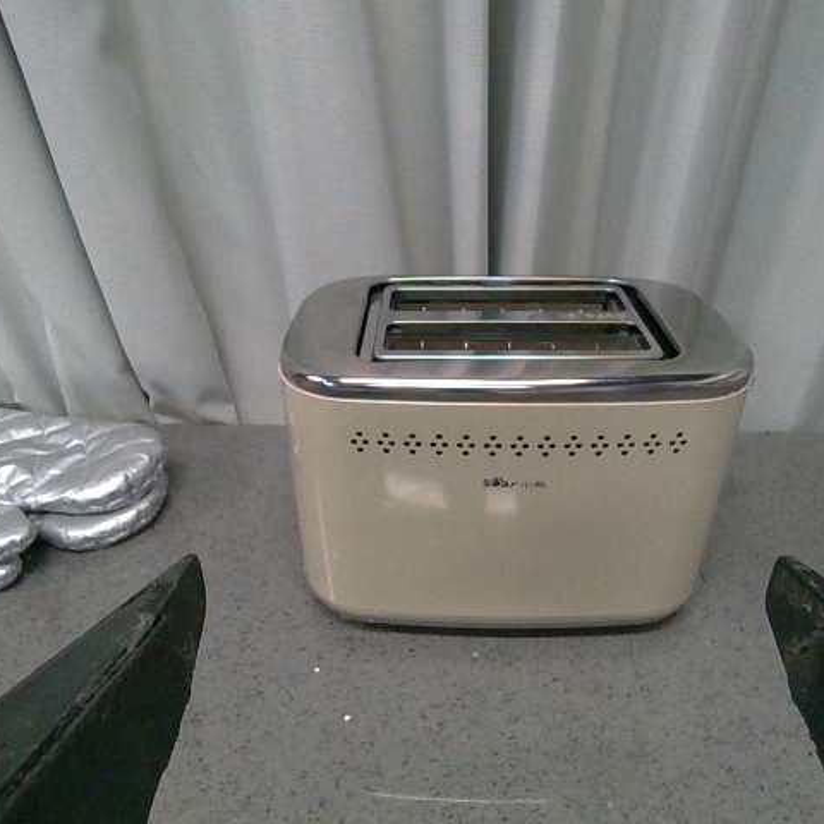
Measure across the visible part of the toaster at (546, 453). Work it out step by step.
Real span ≈ 23.0 cm
Edge pixels: (290, 453), (730, 453)
Span in the image = 730 − 290 = 440 px
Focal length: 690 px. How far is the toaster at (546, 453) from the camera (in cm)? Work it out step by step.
Depth = focal length × real span ÷ span in the image = 690 × 23.0 ÷ 440 = 36.1 cm
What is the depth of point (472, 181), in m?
0.537
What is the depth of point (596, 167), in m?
0.572
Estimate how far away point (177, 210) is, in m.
0.559
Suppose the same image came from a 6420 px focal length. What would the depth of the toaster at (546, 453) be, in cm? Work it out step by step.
Depth = focal length × real span ÷ span in the image = 6420 × 23.0 ÷ 440 = 335.6 cm
